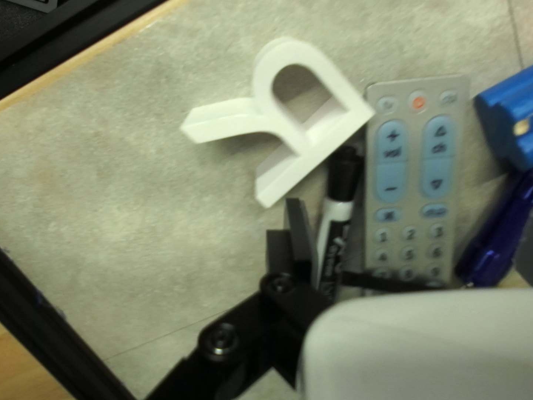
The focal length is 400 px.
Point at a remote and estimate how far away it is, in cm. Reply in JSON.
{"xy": [408, 175], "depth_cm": 19.9}
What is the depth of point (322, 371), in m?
0.070
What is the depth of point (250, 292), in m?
0.257
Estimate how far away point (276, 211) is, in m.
0.232
